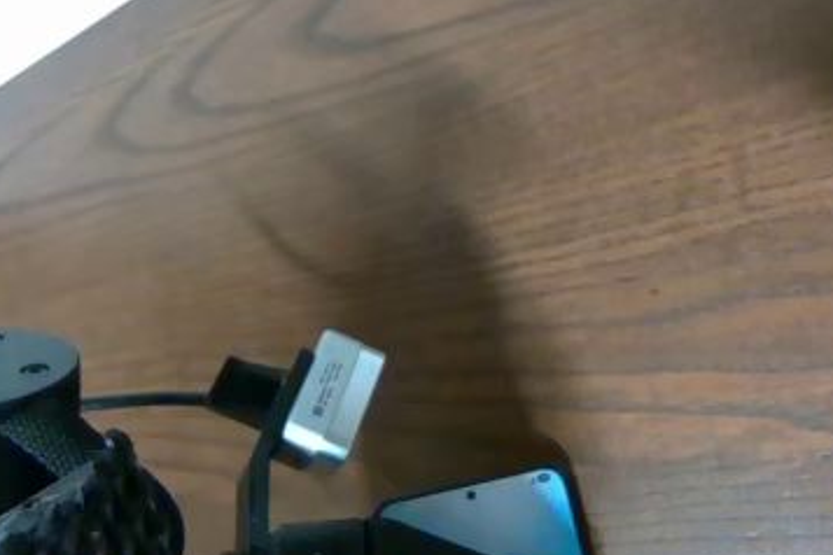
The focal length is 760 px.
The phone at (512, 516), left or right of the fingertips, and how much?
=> Should be 0.8cm right.
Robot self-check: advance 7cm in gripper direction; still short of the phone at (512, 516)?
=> Yes.
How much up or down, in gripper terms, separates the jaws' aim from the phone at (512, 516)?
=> Just 14.6cm down.
